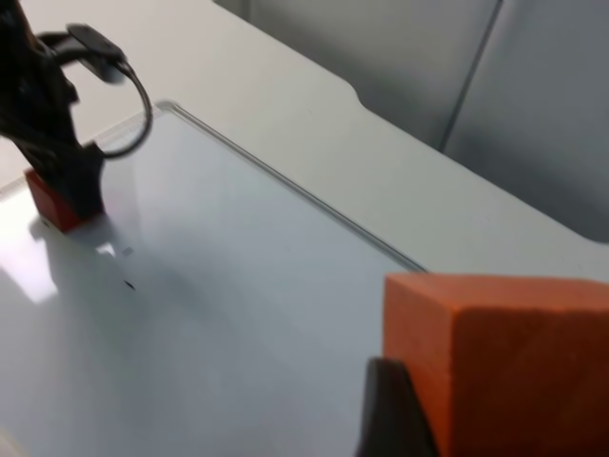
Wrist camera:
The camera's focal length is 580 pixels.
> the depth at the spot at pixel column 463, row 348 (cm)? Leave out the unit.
9.8
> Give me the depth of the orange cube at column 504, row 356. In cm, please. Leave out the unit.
9.7
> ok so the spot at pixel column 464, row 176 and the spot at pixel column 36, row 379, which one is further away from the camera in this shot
spot at pixel column 464, row 176
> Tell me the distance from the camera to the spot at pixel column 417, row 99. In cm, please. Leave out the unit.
82.8
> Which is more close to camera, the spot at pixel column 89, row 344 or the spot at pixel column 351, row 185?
spot at pixel column 89, row 344
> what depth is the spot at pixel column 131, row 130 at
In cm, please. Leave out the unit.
69.8
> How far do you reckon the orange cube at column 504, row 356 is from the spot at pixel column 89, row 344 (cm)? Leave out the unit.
47.0
